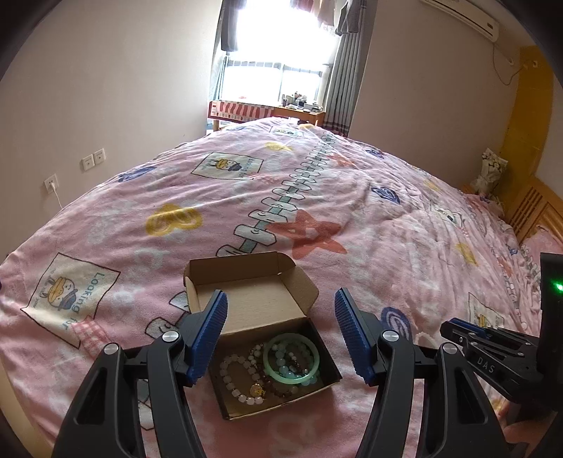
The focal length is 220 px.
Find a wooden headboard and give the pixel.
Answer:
[535, 211]

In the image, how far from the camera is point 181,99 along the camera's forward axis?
141.0 cm

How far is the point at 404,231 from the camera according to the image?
21.78 inches

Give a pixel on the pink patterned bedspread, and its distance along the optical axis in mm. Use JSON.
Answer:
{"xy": [352, 197], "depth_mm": 625}

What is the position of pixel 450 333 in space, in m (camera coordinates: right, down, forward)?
(0.180, 0.096, 0.161)

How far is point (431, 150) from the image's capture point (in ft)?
4.709

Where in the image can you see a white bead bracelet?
(231, 373)

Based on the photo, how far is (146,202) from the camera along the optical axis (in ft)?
1.446

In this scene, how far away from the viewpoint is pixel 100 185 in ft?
1.519

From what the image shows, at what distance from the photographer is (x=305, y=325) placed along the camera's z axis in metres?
0.289

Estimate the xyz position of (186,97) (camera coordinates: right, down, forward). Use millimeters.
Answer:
(-817, -1260, 1445)

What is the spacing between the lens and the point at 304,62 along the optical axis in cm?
189.5

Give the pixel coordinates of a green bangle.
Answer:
(291,357)

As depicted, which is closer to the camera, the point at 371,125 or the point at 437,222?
the point at 437,222

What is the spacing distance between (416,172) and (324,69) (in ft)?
5.757

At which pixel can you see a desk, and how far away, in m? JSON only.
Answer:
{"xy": [267, 111], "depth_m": 1.790}

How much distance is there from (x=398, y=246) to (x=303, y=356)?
1.258 feet

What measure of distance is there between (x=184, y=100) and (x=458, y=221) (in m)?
2.101

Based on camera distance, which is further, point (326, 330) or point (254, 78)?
point (254, 78)

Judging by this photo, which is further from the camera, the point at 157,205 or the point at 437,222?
the point at 437,222

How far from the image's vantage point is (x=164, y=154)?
0.649 m

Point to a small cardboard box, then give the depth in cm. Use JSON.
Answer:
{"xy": [310, 319], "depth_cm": 28.9}

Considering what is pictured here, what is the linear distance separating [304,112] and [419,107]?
1.067 meters
